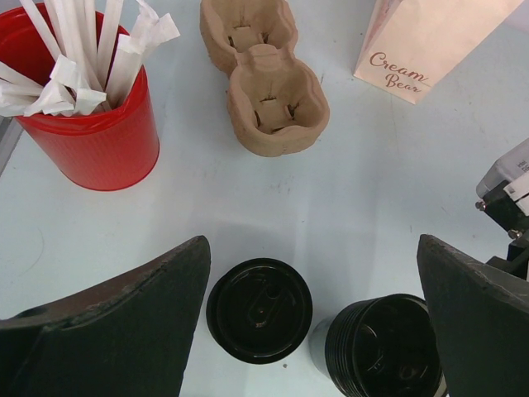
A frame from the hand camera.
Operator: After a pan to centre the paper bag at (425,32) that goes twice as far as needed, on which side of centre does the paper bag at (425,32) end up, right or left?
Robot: Left.
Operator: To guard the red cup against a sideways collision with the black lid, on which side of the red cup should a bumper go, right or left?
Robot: Right.
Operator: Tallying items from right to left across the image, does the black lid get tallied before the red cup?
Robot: Yes.
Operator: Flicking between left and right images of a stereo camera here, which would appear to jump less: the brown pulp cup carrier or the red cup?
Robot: The brown pulp cup carrier.
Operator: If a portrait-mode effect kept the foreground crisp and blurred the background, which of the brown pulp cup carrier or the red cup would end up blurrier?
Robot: The brown pulp cup carrier.
